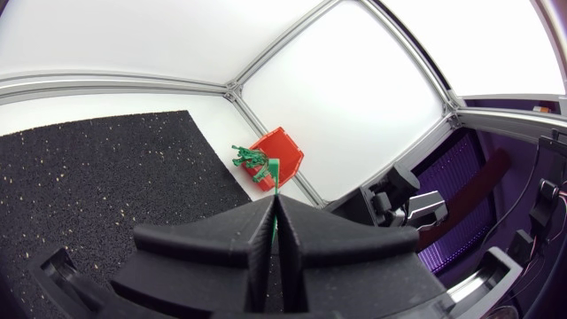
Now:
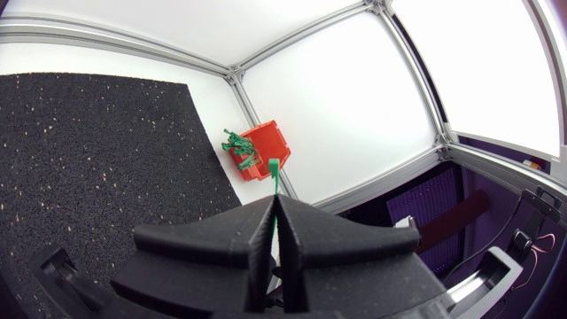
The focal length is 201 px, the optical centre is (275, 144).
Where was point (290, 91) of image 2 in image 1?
[290, 95]
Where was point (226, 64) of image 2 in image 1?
[222, 82]
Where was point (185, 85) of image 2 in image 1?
[186, 111]
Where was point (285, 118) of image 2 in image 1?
[291, 122]
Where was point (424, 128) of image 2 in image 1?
[430, 101]
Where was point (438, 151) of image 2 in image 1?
[448, 121]
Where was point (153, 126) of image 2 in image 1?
[162, 156]
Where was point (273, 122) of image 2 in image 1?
[280, 129]
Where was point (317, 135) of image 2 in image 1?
[326, 131]
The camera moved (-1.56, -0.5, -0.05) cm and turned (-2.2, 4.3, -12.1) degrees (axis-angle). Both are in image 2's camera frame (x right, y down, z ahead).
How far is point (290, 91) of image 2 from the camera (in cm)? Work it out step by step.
Match in image 1: (290, 95)
Lens distortion: small
Without the rotation = (290, 95) rotated by (2.2, -4.3, 12.1) degrees = (286, 90)
Disparity in x = 286 − 290 = -4 px, too small to triangulate
Depth ≈ 83.4 cm
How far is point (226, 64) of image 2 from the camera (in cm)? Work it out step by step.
Match in image 1: (222, 82)
Lens distortion: too large to triangulate
Depth ≈ 79.5 cm
